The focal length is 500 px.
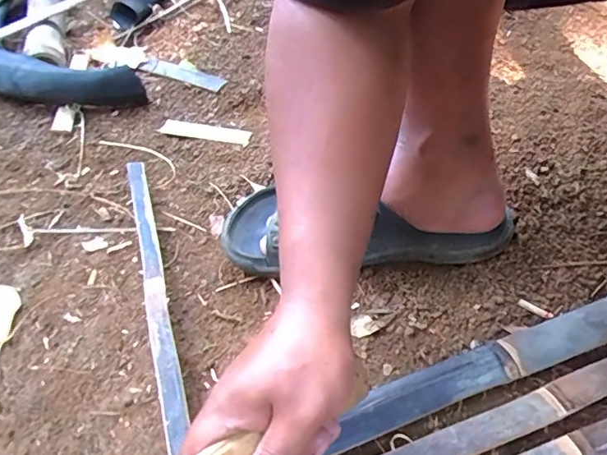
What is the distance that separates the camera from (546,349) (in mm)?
415

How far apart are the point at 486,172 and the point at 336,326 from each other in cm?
22.7

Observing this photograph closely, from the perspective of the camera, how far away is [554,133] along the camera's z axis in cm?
58.4

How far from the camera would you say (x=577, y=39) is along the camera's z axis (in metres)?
0.732

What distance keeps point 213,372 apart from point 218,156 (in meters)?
0.288

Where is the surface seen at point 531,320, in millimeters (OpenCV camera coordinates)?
(206, 84, 453)

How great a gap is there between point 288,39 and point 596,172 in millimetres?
399

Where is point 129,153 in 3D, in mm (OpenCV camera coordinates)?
(-225, -95, 645)

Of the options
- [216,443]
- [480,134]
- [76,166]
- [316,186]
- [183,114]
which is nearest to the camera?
[216,443]

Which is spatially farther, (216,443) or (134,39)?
(134,39)

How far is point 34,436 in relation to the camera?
0.409 metres

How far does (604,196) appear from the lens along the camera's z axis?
0.526 metres

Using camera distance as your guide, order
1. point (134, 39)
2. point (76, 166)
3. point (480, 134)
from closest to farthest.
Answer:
point (480, 134) < point (76, 166) < point (134, 39)

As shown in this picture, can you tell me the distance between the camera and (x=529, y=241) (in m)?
0.498

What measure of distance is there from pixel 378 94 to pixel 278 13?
0.275 feet

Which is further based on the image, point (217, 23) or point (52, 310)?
point (217, 23)

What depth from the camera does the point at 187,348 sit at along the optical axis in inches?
18.02

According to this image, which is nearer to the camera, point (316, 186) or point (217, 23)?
point (316, 186)

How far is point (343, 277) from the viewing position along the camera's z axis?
0.321m

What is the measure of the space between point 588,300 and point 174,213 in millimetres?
432

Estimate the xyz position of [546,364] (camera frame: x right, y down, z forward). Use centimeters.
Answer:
(19.8, 11.2, 40.9)

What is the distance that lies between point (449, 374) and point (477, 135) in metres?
0.203

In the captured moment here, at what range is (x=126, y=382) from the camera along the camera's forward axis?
0.439 metres
